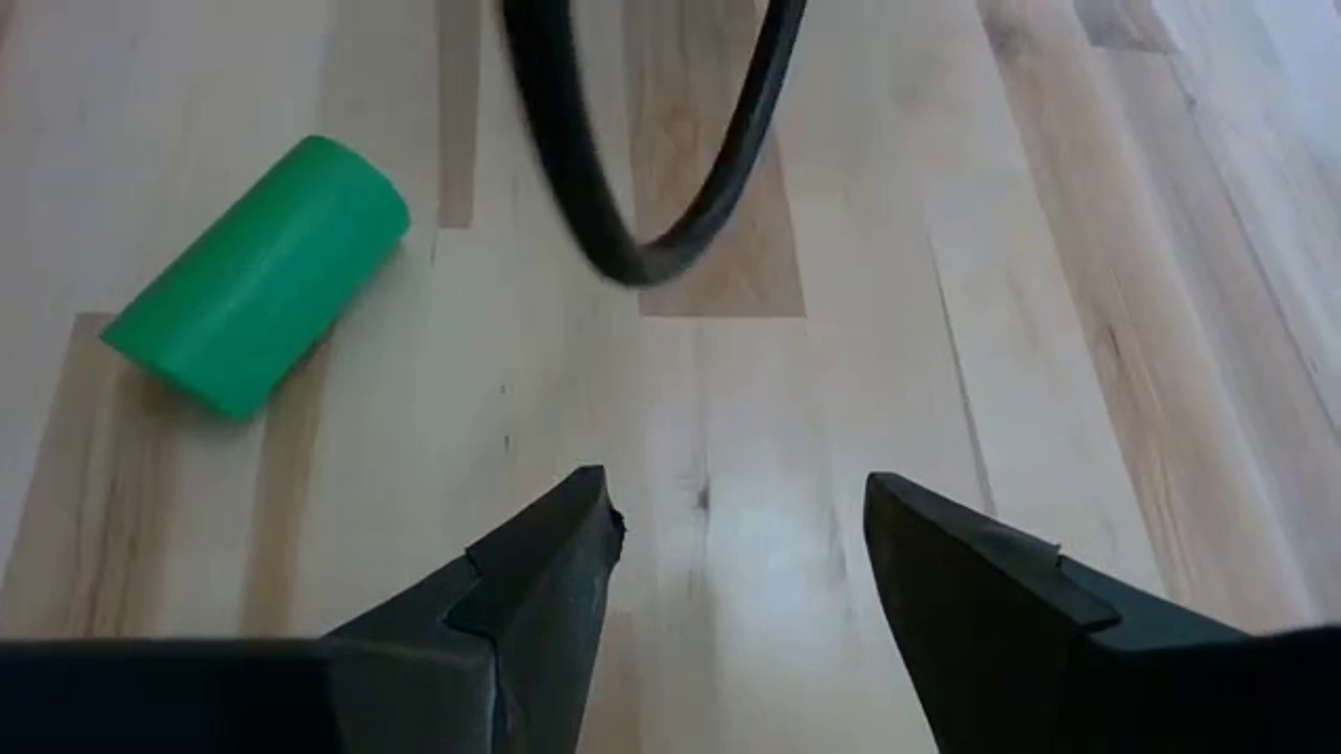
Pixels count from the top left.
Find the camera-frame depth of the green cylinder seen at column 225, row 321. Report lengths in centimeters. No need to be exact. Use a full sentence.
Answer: From where the picture was taken, the green cylinder seen at column 225, row 321 is about 14 centimeters away.
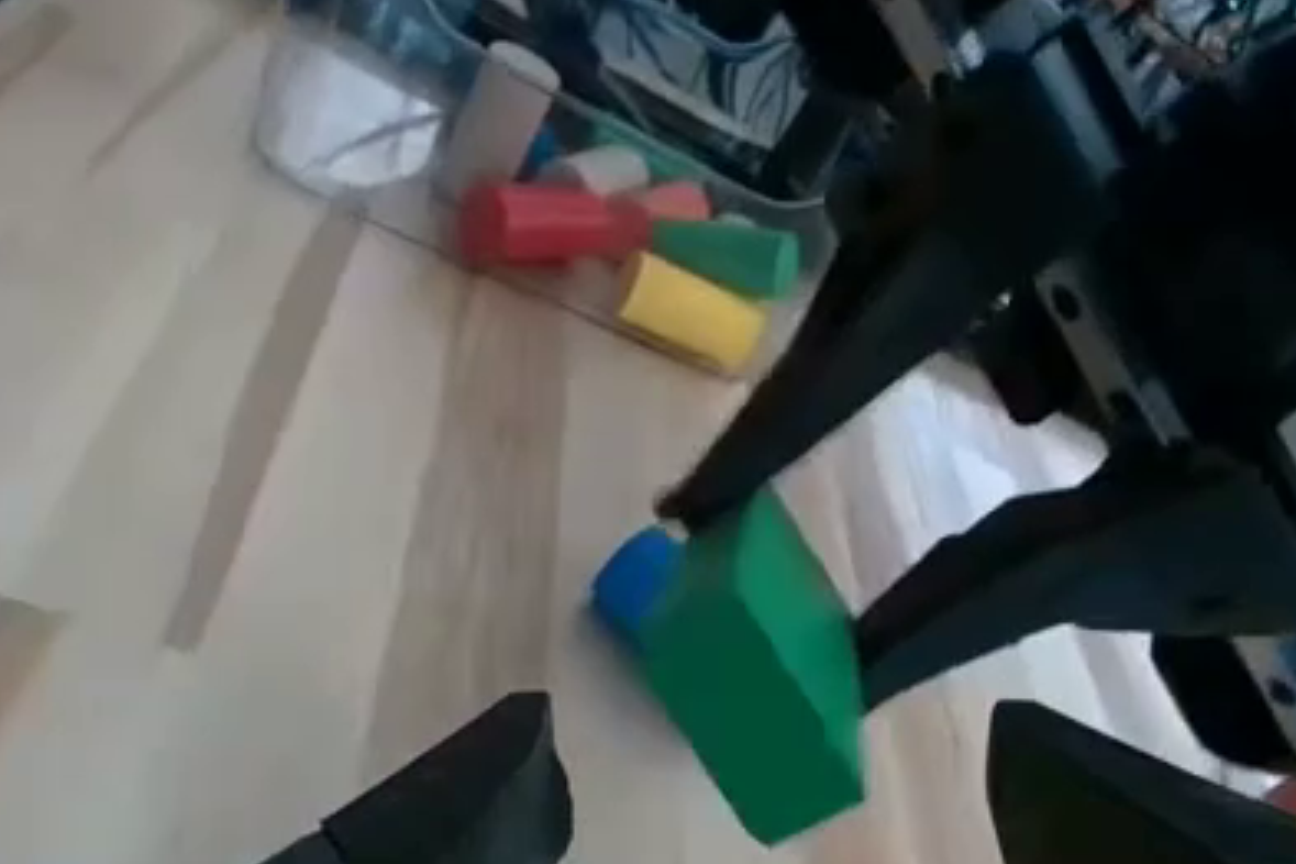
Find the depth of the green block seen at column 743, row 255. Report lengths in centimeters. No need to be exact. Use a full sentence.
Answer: From where the picture was taken, the green block seen at column 743, row 255 is about 46 centimeters away.
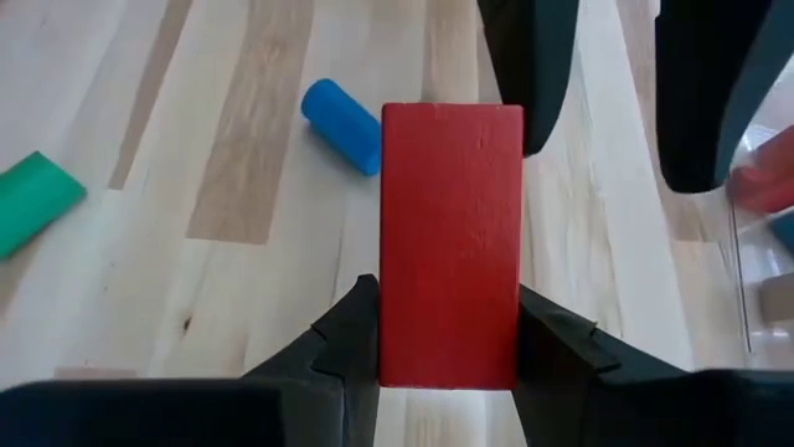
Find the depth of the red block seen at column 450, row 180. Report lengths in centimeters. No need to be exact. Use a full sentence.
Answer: From where the picture was taken, the red block seen at column 450, row 180 is about 9 centimeters away.
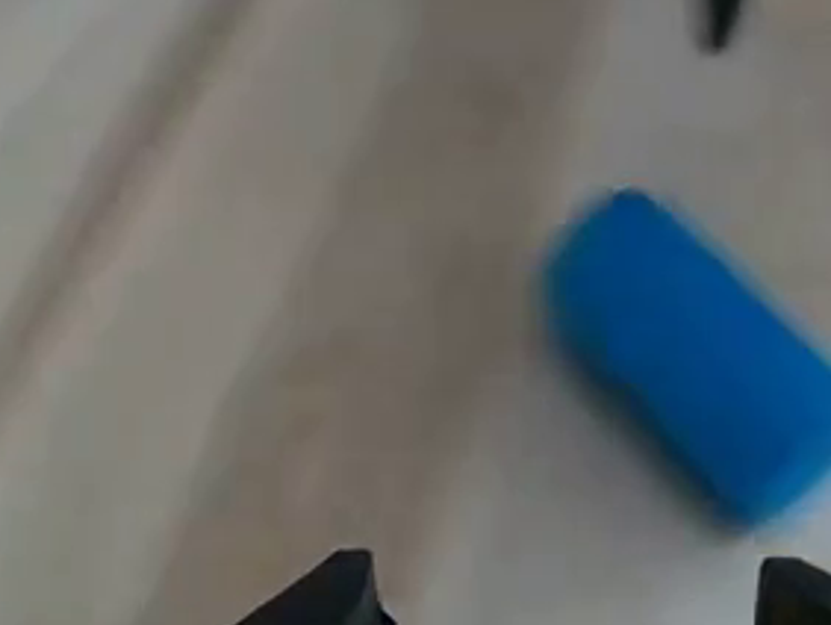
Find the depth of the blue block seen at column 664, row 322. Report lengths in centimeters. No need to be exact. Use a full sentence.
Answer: From where the picture was taken, the blue block seen at column 664, row 322 is about 17 centimeters away.
